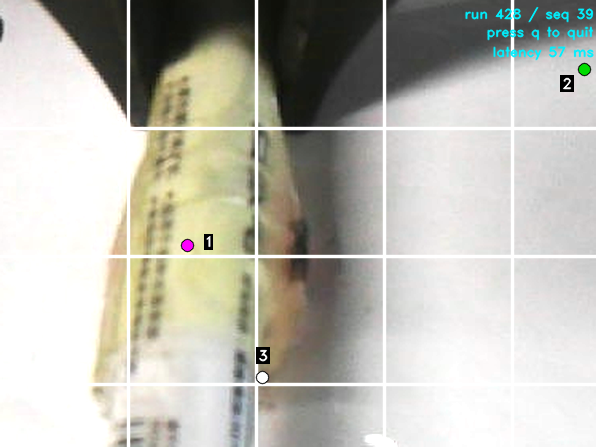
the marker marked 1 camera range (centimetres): 8
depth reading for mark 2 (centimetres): 11
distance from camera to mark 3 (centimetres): 9
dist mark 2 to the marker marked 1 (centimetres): 6
